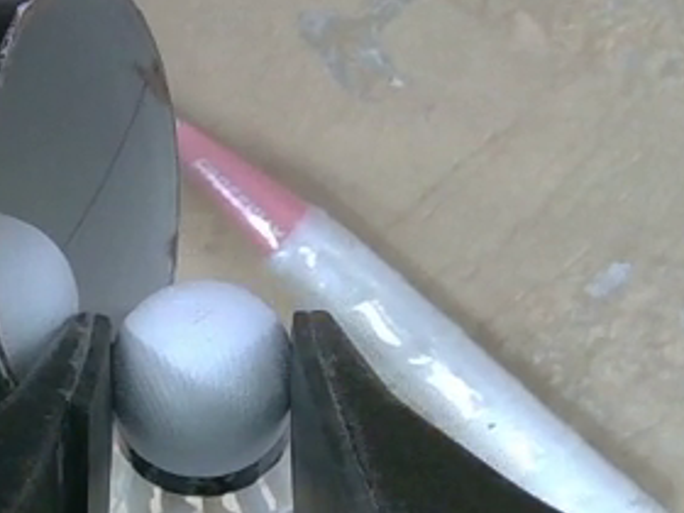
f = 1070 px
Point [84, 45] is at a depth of 6 inches.
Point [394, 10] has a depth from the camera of 13 inches.
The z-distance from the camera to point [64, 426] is 4 inches.
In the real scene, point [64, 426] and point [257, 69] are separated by 9 inches, point to point.
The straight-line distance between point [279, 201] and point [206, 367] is 7 inches.
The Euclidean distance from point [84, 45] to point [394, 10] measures 7 inches.
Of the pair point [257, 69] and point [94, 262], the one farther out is point [257, 69].
